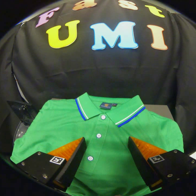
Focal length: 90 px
How far away from the viewer does the spot at pixel (92,131) sit? (in inches) -> The camera is 6.4 inches from the spot at pixel (92,131).
The folded green polo shirt near (60,127) — depth? (in inches) -> Somewhere near 6.9 inches.
distance camera the spot at pixel (66,135)
(in inches) -> It's about 6.1 inches away.
Determine whether the spot at pixel (112,76) is positioned at a distance of less than 35 inches from the camera. Answer yes or no. -> Yes.
Is the camera closer to the spot at pixel (154,77) than to the spot at pixel (139,153)? Answer yes or no. -> No.
Checking: how far is the spot at pixel (154,77) from the folded green polo shirt near (60,127)? (in inches) -> 30.1 inches
How far from the camera would you say the spot at pixel (100,108) is? (in inches) -> About 8.5 inches from the camera.
